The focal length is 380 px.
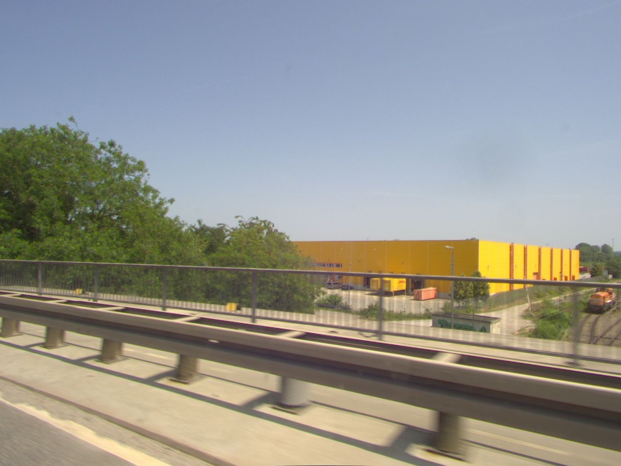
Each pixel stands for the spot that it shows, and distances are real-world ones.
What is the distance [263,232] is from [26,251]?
19989mm

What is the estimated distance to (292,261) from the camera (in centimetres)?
3513

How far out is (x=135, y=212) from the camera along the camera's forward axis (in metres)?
21.0

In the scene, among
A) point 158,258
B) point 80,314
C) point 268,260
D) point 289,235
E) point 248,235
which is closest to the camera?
point 80,314

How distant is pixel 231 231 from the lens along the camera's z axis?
1584 inches

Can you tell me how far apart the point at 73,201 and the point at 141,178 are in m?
4.25

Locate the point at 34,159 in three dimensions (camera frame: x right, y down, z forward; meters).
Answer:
(-14.06, -3.57, 19.94)

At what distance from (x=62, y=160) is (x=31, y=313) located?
57.6ft

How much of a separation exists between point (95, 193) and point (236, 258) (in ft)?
36.9

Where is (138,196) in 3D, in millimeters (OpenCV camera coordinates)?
(-10149, -2062, 22865)

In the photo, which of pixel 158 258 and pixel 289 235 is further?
pixel 289 235

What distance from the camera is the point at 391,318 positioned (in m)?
55.3

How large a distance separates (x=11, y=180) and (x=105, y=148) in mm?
5124

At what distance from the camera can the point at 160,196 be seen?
25.3 m

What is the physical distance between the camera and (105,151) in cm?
2289

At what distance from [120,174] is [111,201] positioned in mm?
2104

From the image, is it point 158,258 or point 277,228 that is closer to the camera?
point 158,258

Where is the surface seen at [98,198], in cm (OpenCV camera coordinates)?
(-1124, -176, 2066)

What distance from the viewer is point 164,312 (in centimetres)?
827

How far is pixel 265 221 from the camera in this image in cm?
4029

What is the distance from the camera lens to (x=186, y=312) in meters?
8.46

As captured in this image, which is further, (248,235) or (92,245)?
(248,235)

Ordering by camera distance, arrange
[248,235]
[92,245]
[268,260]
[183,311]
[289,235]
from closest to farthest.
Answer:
1. [183,311]
2. [92,245]
3. [268,260]
4. [248,235]
5. [289,235]
